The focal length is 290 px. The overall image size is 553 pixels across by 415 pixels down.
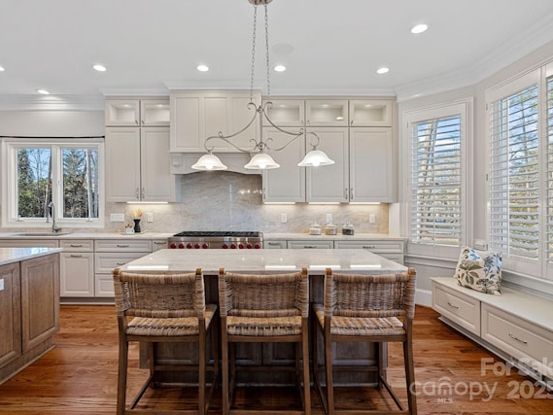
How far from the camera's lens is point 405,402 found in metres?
1.97

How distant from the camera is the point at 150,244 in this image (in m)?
3.75

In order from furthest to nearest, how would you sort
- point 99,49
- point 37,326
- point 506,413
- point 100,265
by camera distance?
point 100,265
point 99,49
point 37,326
point 506,413

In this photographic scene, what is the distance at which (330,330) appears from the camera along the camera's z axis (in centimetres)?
164

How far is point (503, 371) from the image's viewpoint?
2.35 m

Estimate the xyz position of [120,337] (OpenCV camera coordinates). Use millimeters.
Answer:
(-858, 717, 1596)

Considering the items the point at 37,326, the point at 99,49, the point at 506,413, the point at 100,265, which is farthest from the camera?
the point at 100,265

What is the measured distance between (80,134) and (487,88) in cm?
528

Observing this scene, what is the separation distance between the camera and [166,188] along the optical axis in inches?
157

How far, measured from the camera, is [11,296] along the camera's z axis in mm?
2130

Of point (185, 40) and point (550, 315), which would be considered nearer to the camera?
point (550, 315)

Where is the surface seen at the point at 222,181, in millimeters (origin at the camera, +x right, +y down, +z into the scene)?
(-806, -387, 4307)

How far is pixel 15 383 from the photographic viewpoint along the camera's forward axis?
6.97 ft

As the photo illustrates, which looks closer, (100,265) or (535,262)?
(535,262)

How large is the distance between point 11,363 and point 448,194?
448 cm

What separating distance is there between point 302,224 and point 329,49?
2276 mm

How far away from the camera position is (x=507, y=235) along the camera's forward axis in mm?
2913

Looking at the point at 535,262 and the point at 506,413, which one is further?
the point at 535,262

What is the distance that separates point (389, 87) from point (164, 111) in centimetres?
313

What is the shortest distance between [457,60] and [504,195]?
153 cm

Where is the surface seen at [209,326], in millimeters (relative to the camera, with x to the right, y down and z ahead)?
(-433, 762, 1876)

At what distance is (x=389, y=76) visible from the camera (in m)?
3.61

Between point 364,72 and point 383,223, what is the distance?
2.05m
